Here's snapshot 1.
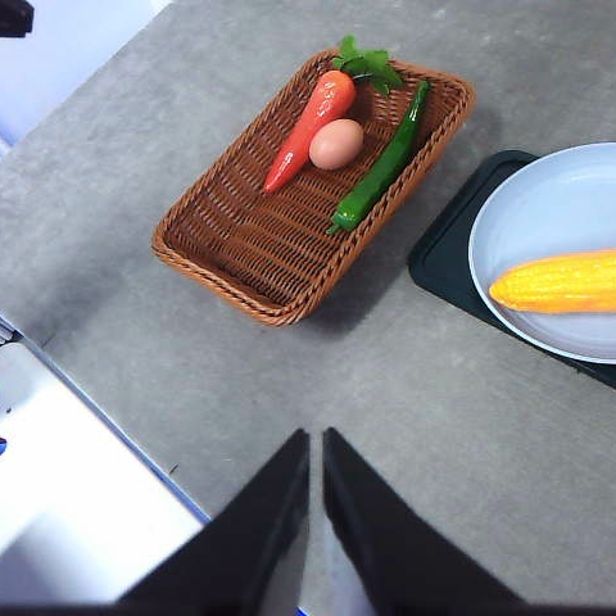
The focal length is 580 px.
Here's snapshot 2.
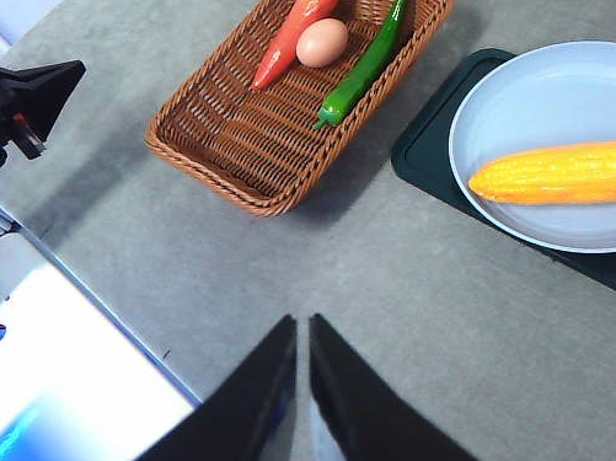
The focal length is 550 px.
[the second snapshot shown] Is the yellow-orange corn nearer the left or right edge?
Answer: right
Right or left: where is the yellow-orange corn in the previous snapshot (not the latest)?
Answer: right
